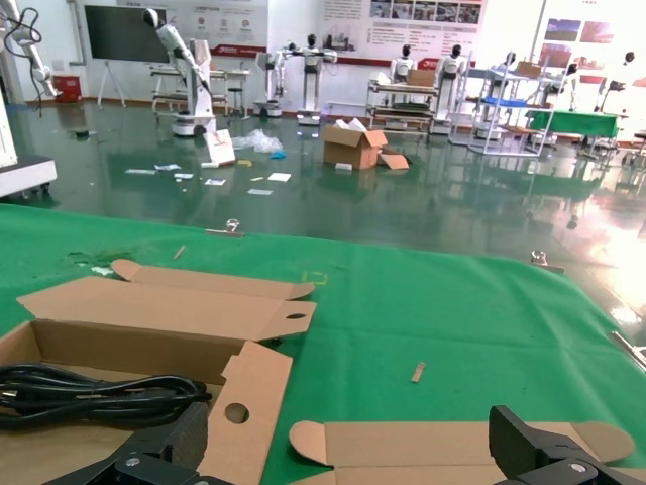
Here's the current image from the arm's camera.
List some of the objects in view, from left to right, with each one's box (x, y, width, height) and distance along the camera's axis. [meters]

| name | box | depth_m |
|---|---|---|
| open cardboard box | [0, 261, 315, 224] | 0.422 |
| black coiled cable | [0, 364, 212, 65] | 0.335 |
| black coiled cable | [2, 7, 40, 110] | 2.276 |
| red box | [52, 75, 30, 28] | 4.561 |
| black display screen | [85, 6, 84, 57] | 4.461 |
| white plastic bag | [232, 129, 51, 24] | 4.363 |
| open cardboard box | [290, 421, 345, 64] | 0.347 |
| open cardboard box | [322, 126, 66, 44] | 3.798 |

